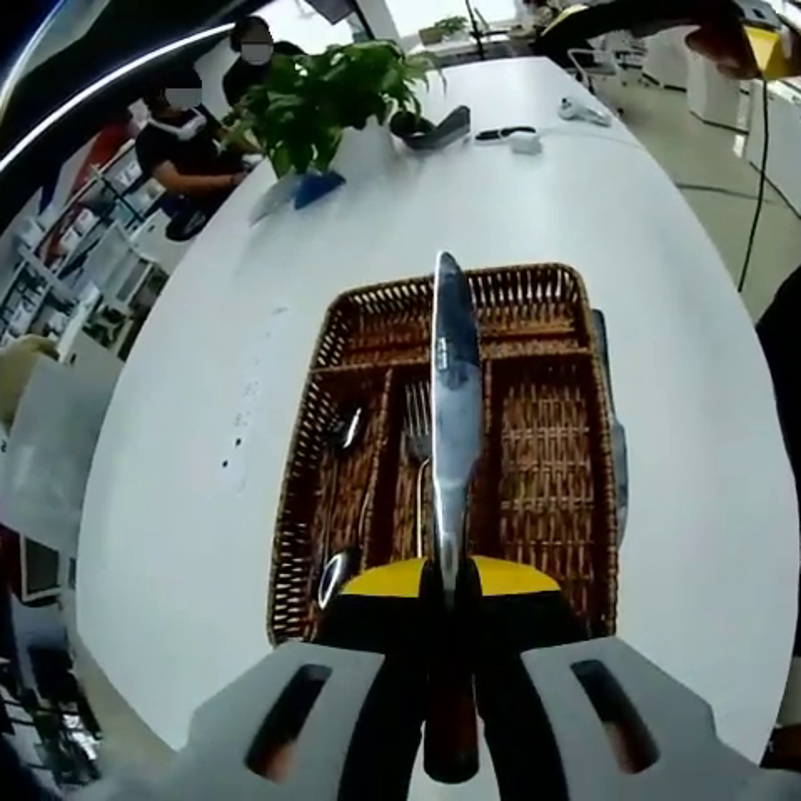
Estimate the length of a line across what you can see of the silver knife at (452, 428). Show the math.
Actual size ≈ 1.7 cm
Opposite edges: (433, 428), (481, 428)
Size in pixels = 481 - 433 = 48 px
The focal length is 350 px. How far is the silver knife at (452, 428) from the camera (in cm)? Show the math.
Depth = focal length × actual size / size in pixels = 350 × 1.7 / 48 = 12.4 cm
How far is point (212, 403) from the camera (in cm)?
42.7
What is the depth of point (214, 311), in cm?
53.8
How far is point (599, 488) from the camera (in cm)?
23.5
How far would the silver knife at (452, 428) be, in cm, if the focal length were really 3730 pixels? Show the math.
Depth = focal length × actual size / size in pixels = 3730 × 1.7 / 48 = 132.1 cm
